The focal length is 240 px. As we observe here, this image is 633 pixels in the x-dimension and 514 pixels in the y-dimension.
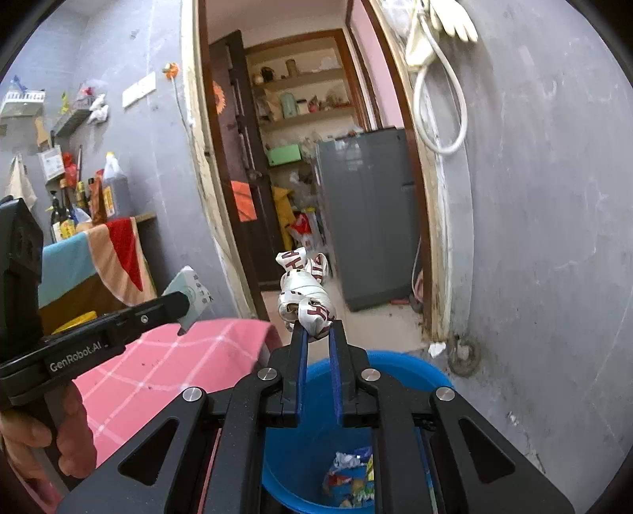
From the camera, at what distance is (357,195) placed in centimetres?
103.8

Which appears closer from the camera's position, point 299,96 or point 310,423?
point 310,423

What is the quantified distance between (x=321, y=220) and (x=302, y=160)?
485mm

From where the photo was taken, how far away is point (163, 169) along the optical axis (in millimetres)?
660

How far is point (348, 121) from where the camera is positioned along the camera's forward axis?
1754mm

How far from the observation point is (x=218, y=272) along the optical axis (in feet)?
2.554

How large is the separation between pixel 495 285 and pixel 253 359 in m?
0.697

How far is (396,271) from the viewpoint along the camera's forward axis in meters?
1.153

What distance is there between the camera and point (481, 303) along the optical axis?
682 mm

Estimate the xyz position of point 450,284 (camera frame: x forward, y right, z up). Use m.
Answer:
(0.758, 0.478, -0.075)

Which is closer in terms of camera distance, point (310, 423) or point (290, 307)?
point (290, 307)

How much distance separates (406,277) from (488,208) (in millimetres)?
641

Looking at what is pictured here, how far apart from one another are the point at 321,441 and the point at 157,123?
101.9 centimetres

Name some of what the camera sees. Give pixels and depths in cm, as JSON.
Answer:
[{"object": "white wrapper", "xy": [306, 295], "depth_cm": 12.8}, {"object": "blue bucket", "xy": [412, 374], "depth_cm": 30.6}]

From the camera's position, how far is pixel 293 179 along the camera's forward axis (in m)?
1.613

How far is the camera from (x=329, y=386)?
1.209 feet

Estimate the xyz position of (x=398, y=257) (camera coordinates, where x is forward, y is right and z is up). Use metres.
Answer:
(1.131, 0.406, 0.028)

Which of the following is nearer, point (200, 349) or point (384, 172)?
point (200, 349)
